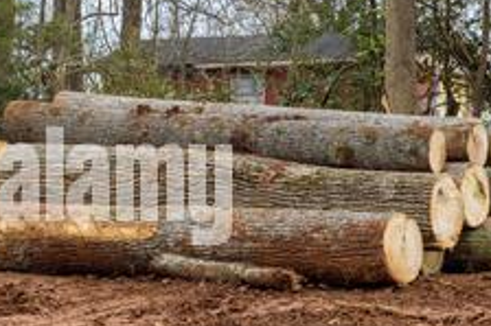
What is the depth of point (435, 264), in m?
8.617
